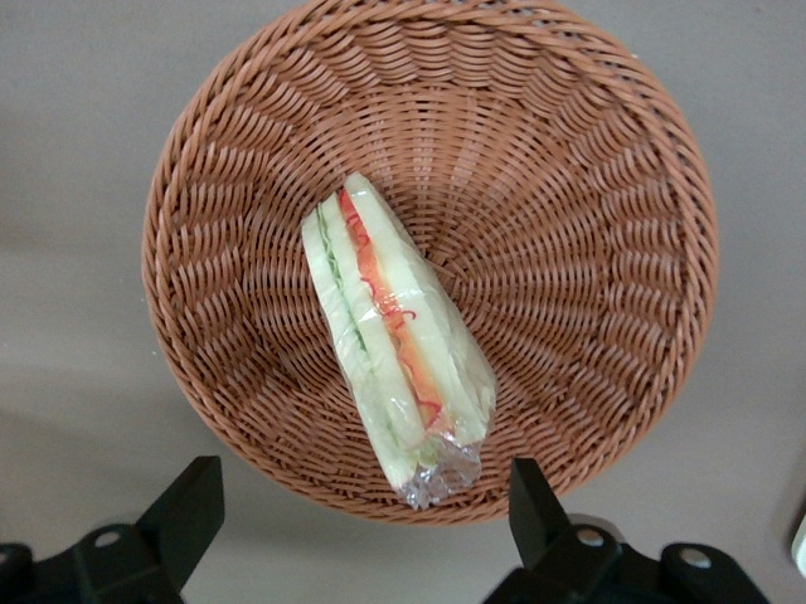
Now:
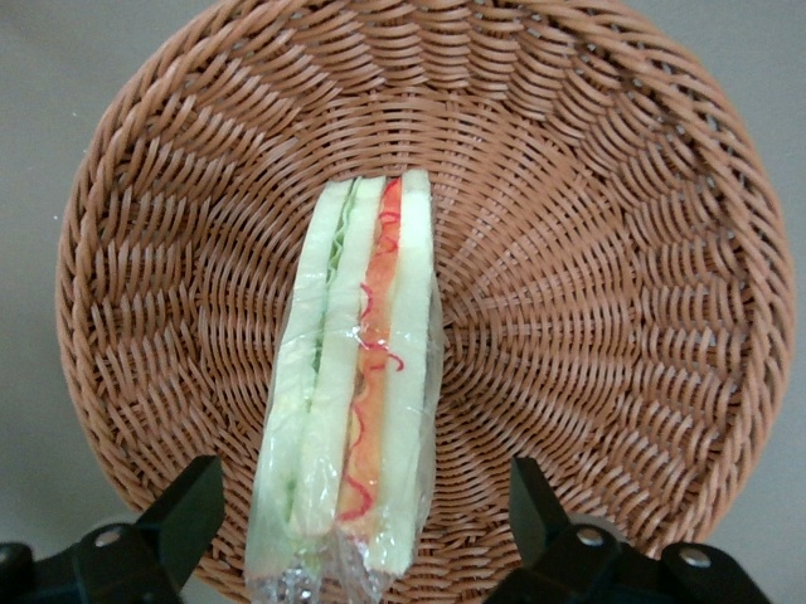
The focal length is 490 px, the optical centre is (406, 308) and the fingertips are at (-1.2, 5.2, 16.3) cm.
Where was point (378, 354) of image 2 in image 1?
[395, 316]
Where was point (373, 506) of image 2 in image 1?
[442, 409]
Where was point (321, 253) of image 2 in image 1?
[325, 272]
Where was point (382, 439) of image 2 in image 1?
[425, 367]
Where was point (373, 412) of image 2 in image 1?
[411, 353]
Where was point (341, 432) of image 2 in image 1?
[398, 377]
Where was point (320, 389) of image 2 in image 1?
[372, 359]
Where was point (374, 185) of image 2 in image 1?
[331, 203]
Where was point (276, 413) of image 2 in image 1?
[356, 389]
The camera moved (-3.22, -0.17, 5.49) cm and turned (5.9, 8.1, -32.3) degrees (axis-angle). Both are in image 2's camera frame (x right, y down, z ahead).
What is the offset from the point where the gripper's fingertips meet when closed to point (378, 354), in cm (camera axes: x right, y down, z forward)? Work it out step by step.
Match in image 1: (395, 316)
Lens distortion: small
Corrected for the turn = (395, 316) rotated by (-5.9, -8.1, 32.3) degrees = (312, 338)
Disparity in x = 312 − 378 = -66 px
Pixels from centre = 312 − 406 = -94 px
Depth = (focal length × move right − pixels from centre × move ahead) ÷ disparity = (490 × (-3.22) − (-94) × 5.49) ÷ (-66) = (-1577.8 − (-516.06)) ÷ (-66) = -1061.74 ÷ (-66) = 16.1 cm
Right of the camera = (x − centre x) × depth ÷ focal length = (378 − 406) × 16.1 ÷ 490 = -0.9 cm
Down from the camera = (y − centre y) × depth ÷ focal length = (354 − 308) × 16.1 ÷ 490 = 1.5 cm
Offset = (right, down, depth) − fingertips = (-0.9, 1.5, 16.1) − (-1.2, 5.2, 16.3) = (0.3, -3.7, -0.2) cm
Between the fingers? no
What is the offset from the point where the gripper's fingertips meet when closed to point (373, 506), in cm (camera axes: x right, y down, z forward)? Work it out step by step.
Match in image 1: (442, 409)
Lens distortion: small
Corrected for the turn = (442, 409) rotated by (-5.9, -8.1, 32.3) degrees = (300, 446)
Disparity in x = 300 − 373 = -73 px
Pixels from centre = 300 − 406 = -106 px
Depth = (focal length × move right − pixels from centre × move ahead) ÷ disparity = (490 × (-3.22) − (-106) × 5.49) ÷ (-73) = (-1577.8 − (-581.94)) ÷ (-73) = -995.86 ÷ (-73) = 13.6 cm
Right of the camera = (x − centre x) × depth ÷ focal length = (373 − 406) × 13.6 ÷ 490 = -0.9 cm
Down from the camera = (y − centre y) × depth ÷ focal length = (506 − 308) × 13.6 ÷ 490 = 5.5 cm
Offset = (right, down, depth) − fingertips = (-0.9, 5.5, 13.6) − (-1.2, 5.2, 16.3) = (0.3, 0.3, -2.7) cm
Between the fingers? maybe
